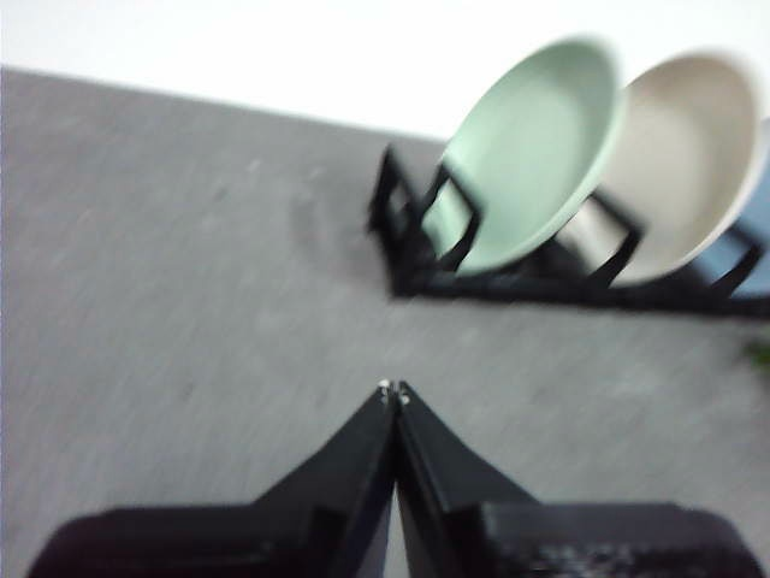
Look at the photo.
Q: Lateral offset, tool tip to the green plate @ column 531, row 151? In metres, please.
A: Right by 0.115 m.
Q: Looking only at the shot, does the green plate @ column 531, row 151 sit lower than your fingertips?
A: No.
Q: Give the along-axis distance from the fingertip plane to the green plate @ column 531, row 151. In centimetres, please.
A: About 35.6 cm.
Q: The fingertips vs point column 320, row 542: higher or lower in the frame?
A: Higher.
